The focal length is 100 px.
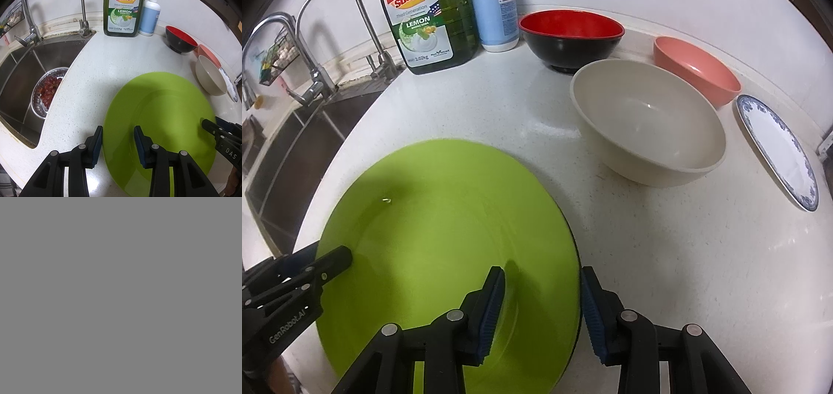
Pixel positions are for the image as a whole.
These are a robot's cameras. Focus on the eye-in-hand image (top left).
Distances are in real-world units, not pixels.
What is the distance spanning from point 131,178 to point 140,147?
4.3cm

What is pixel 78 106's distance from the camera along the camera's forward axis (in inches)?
5.69

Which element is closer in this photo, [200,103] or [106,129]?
[106,129]

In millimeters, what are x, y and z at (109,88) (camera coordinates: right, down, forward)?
(-20, -18, 166)

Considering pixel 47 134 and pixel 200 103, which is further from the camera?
pixel 200 103

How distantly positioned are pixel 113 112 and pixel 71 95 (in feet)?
0.282

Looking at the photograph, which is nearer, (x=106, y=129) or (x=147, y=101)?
(x=106, y=129)

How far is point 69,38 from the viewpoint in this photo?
0.910 ft

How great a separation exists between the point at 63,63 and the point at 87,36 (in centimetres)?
18.0

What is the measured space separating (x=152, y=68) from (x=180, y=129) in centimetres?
13.8

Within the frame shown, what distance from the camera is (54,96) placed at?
148mm

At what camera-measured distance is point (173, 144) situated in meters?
0.120

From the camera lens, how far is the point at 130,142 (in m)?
0.108

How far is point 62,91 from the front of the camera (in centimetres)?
15.4

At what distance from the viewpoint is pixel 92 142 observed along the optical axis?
0.081 meters

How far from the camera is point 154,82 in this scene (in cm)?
15.5

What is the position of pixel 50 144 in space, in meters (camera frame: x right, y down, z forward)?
(-0.110, 0.070, 0.108)
